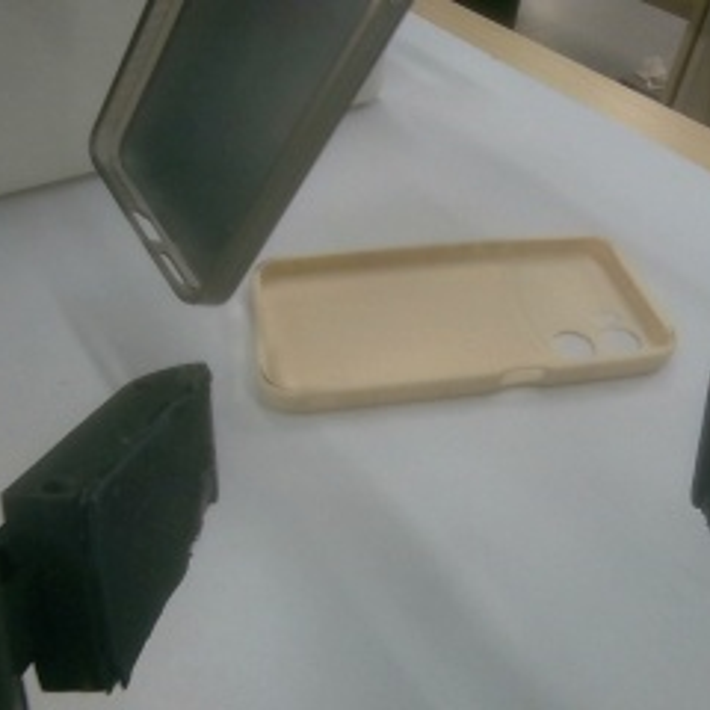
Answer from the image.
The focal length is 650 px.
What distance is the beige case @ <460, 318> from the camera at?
The depth is 27.3 centimeters.
